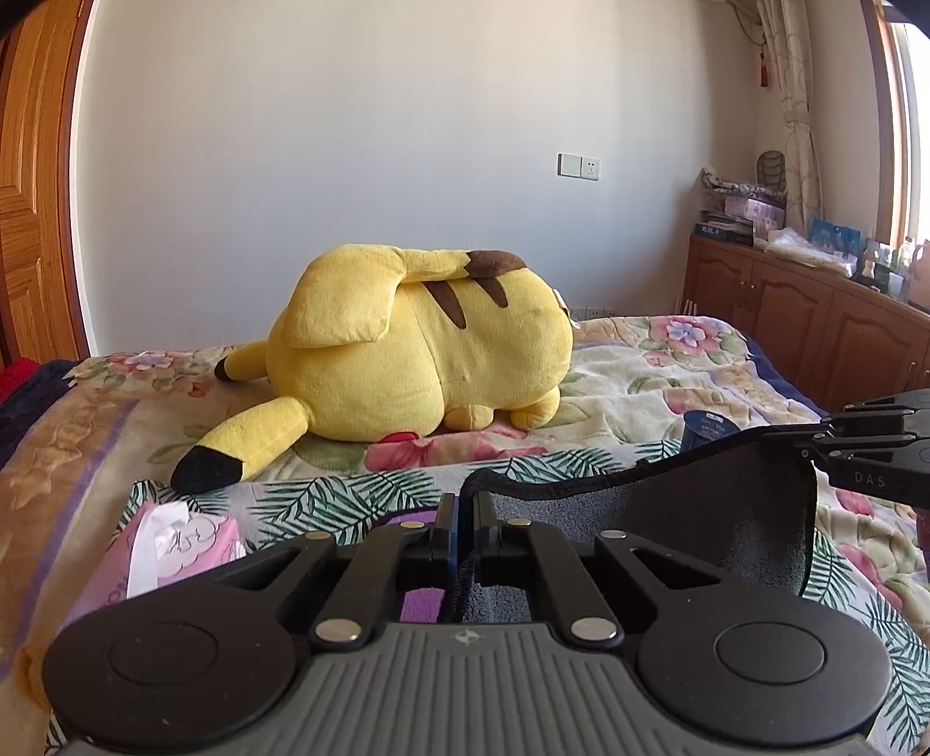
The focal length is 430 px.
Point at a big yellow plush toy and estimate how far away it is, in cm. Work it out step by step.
Pixel: (419, 367)
Edges: (342, 246), (380, 441)
Size in pixels = √((380 - 342)² + (441 - 246)²) = 199 px
Physical size ≈ 22.9 cm
Distance from the camera = focal length × physical size / size in pixels = 430 × 22.9 / 199 = 49.5 cm
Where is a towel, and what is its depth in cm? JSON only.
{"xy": [686, 518], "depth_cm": 20.1}
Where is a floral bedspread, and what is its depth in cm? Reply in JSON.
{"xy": [669, 373], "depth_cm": 74.2}
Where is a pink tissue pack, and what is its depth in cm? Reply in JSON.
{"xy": [175, 553], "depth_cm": 21.9}
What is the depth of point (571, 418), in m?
0.59
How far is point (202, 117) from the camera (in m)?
1.01
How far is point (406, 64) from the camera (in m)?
1.11
